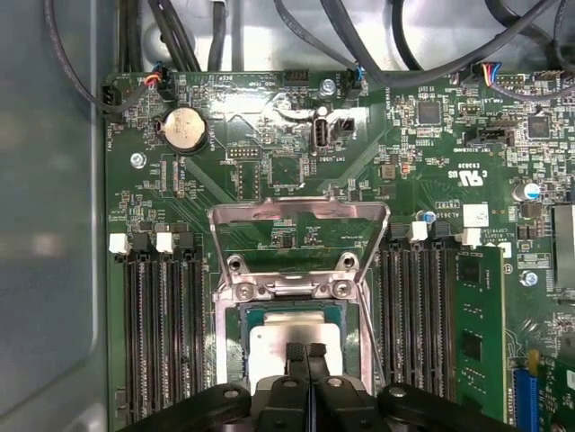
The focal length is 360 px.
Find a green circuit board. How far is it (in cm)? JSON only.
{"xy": [414, 153], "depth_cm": 18.0}
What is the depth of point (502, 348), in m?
0.14
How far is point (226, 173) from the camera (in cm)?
17.6
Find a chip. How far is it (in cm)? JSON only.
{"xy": [428, 110], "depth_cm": 18.1}
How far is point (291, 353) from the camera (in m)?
0.15
